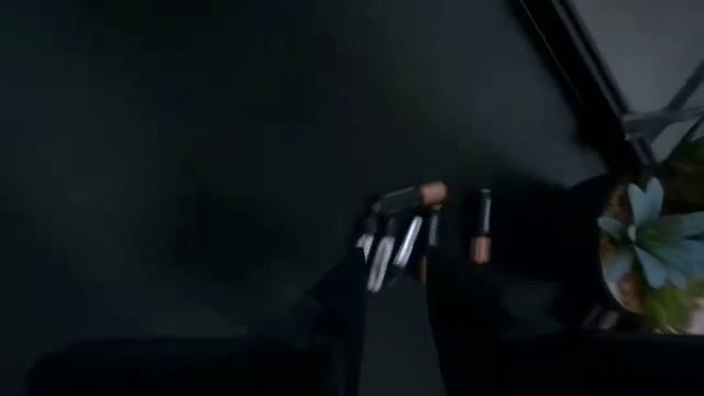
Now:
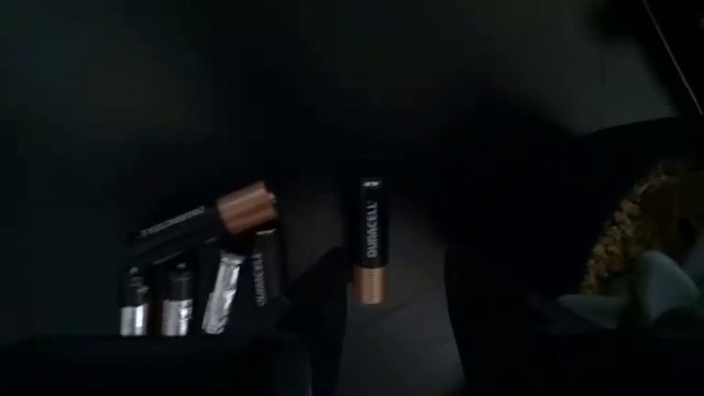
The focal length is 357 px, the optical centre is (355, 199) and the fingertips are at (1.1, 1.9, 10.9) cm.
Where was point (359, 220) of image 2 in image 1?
[478, 211]
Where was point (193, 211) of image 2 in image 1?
[408, 189]
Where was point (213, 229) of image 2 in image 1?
[416, 200]
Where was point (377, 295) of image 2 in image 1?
[485, 255]
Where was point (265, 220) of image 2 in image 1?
[441, 199]
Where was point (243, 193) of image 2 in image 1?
[433, 184]
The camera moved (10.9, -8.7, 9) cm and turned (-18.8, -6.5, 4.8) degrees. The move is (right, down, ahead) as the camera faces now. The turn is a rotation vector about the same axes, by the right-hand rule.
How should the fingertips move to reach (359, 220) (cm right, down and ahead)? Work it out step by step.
In image 1: (478, 211)
Lens distortion: small
With the camera's turn undone = (478, 211) rotated by (18.8, 6.5, -4.8) degrees = (529, 75)
Shift in x = 529 - 359 = 170 px
Pixels from centre = 529 - 355 = 174 px
Depth = (focal length * move right - pixels from centre * move ahead) / shift = (357 * 10.9 - 174 * 9) / 170 = (3891.3 - 1566) / 170 = 2325.3 / 170 = 13.7 cm
Right of the camera = (x - centre x) * depth / focal length = (359 - 355) * 13.7 / 357 = 0.2 cm
Down from the camera = (y - centre y) * depth / focal length = (220 - 199) * 13.7 / 357 = 0.8 cm
Offset = (right, down, depth) - fingertips = (0.2, 0.8, 13.7) - (1.1, 1.9, 10.9) = (-0.9, -1.1, 2.8) cm
Would the fingertips close on that exact spot? no
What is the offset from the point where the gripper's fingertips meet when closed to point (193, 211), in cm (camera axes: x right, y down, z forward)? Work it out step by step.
In image 1: (408, 189)
Lens distortion: small
With the camera's turn undone = (408, 189) rotated by (18.8, 6.5, -4.8) degrees = (449, 58)
Shift in x = 449 - 193 = 256 px
Pixels from centre = 449 - 355 = 94 px
Depth = (focal length * move right - pixels from centre * move ahead) / shift = (357 * 10.9 - 94 * 9) / 256 = (3891.3 - 846) / 256 = 3045.3 / 256 = 11.9 cm
Right of the camera = (x - centre x) * depth / focal length = (193 - 355) * 11.9 / 357 = -5.4 cm
Down from the camera = (y - centre y) * depth / focal length = (211 - 199) * 11.9 / 357 = 0.4 cm
Offset = (right, down, depth) - fingertips = (-5.4, 0.4, 11.9) - (1.1, 1.9, 10.9) = (-6.5, -1.5, 1.0) cm
Would the fingertips close on that exact spot? no
